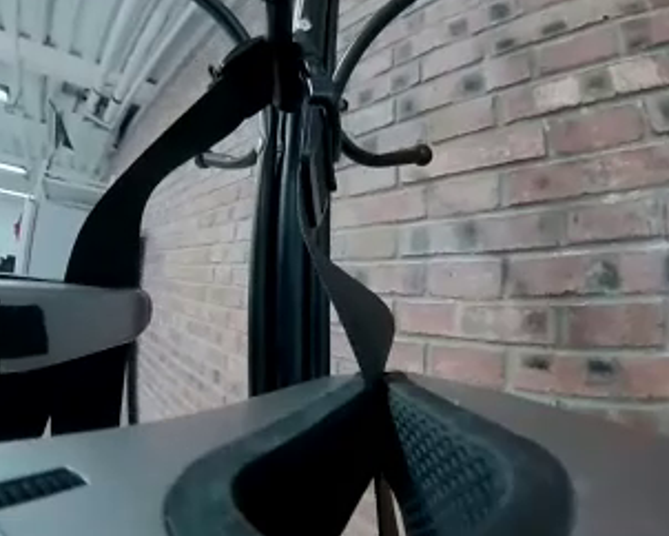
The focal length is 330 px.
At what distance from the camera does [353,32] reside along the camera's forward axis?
0.63 metres

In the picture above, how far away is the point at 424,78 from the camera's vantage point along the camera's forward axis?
485 mm

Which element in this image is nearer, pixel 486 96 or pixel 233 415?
pixel 233 415

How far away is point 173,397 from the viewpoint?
3.970ft

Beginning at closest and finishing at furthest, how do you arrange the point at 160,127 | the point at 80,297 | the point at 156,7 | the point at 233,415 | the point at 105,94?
the point at 233,415 → the point at 80,297 → the point at 156,7 → the point at 160,127 → the point at 105,94

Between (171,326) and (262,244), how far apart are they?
1.21 meters

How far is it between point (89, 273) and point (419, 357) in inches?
16.82

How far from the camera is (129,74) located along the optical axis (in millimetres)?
1859

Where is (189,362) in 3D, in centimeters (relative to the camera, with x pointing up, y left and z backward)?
(-32.1, 48.2, -110.0)

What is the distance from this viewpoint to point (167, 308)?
51.19 inches

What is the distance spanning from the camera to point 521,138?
1.215 feet

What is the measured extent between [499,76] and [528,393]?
1.412 feet

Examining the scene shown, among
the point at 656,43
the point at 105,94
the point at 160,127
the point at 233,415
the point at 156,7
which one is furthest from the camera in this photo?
the point at 105,94

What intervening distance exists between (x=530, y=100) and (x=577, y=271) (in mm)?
232

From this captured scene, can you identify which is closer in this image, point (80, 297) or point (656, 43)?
point (80, 297)

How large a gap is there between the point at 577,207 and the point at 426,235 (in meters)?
0.21

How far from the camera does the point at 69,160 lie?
2988mm

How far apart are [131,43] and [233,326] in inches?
74.74

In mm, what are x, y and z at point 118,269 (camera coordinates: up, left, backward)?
(-3, 101, -147)

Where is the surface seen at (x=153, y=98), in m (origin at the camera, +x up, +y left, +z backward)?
(1.225, 1.415, -2.212)

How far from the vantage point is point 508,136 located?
0.38m

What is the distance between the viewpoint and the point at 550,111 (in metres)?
0.34

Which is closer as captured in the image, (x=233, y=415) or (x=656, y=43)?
(x=233, y=415)
